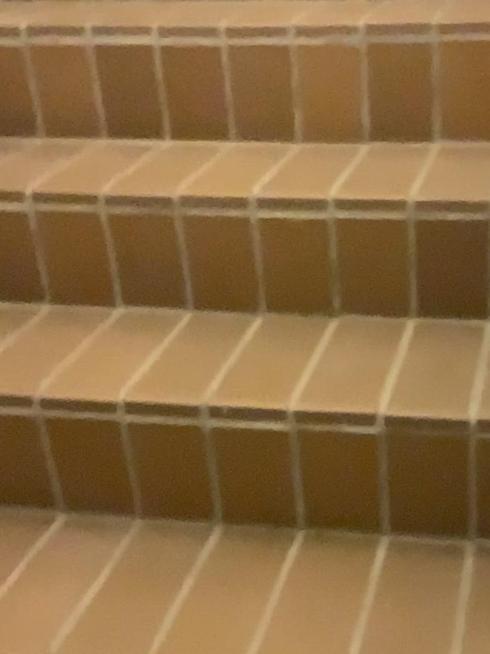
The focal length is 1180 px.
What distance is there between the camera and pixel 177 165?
5.74 ft

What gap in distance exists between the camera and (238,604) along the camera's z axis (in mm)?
1328

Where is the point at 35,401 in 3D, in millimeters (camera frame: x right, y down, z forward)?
(-259, 93, 1484)

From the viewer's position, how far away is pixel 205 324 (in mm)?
1621

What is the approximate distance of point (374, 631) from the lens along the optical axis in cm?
125

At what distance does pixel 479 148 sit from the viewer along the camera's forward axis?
5.57 feet

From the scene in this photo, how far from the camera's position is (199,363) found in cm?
152

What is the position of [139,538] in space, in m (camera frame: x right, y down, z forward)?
(-0.13, 0.27, 1.48)

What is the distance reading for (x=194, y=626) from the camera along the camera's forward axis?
4.25 ft

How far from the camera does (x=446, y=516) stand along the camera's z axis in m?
1.40

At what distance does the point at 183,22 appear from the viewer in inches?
72.9

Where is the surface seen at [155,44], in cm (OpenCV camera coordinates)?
(-14, -43, 186)

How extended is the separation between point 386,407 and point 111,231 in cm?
52
